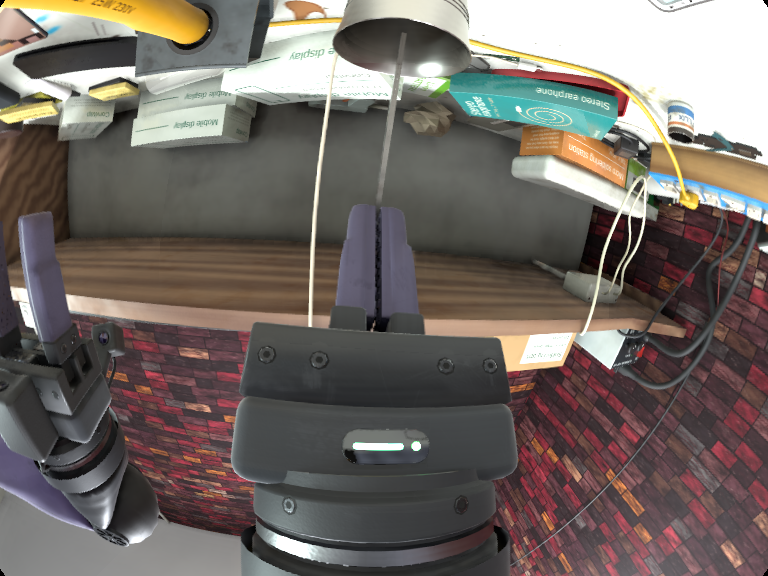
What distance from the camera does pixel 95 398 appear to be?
0.272ft

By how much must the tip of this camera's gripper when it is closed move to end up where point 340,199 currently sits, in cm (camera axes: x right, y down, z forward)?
(-7.5, -12.9, 37.0)

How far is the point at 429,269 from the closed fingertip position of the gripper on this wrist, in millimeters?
326

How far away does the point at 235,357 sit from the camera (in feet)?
1.935

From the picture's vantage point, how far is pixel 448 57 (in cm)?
10.9

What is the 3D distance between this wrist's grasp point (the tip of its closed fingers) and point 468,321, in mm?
193

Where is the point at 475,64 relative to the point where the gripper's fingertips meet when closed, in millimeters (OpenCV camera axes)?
(99, -202, 98)

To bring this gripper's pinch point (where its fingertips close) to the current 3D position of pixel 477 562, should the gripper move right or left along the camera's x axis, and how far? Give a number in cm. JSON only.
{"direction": "right", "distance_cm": 2.2}

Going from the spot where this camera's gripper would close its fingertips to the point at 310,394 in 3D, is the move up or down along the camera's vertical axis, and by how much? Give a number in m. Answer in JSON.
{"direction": "down", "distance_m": 0.055}

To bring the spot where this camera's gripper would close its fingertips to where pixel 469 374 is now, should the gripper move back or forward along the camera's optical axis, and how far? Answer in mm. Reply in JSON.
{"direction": "back", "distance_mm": 57}

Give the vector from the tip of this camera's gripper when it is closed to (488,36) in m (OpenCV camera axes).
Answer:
(0.092, -0.182, 0.039)

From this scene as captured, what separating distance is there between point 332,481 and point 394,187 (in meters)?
0.513

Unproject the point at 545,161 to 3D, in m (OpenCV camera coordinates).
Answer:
(0.226, -0.177, 0.330)

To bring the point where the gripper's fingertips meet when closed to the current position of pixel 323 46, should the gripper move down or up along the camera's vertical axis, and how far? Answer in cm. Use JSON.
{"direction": "up", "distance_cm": 19.3}

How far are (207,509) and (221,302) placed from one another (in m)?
1.297

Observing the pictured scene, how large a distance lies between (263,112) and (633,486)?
112.0cm

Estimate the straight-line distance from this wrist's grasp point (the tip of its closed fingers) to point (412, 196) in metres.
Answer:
0.421

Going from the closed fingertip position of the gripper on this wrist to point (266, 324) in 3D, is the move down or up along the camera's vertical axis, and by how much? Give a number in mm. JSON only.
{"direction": "down", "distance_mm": 40}

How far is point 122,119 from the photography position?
33.3 centimetres

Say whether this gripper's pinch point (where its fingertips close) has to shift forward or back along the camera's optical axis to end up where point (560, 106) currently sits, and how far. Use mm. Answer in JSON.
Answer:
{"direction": "forward", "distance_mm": 78}
